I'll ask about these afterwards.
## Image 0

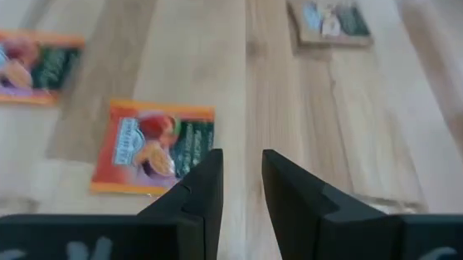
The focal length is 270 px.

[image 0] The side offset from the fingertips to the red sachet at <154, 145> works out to 5.3 cm to the left.
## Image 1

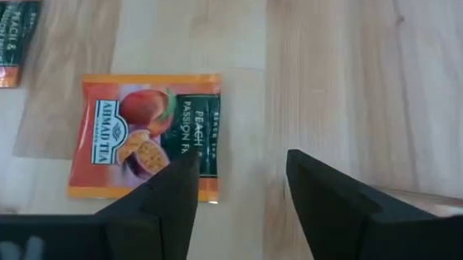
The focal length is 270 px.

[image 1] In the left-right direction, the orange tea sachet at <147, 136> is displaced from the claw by 4.6 cm to the left.
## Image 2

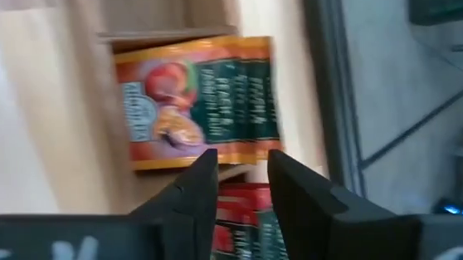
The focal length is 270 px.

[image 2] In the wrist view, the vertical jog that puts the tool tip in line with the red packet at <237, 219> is 3.9 cm down.
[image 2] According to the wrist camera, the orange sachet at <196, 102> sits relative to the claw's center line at 1.2 cm up.
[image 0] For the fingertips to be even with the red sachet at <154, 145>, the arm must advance 6.5 cm.
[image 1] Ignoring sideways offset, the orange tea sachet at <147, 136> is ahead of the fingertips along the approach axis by 2.9 cm.
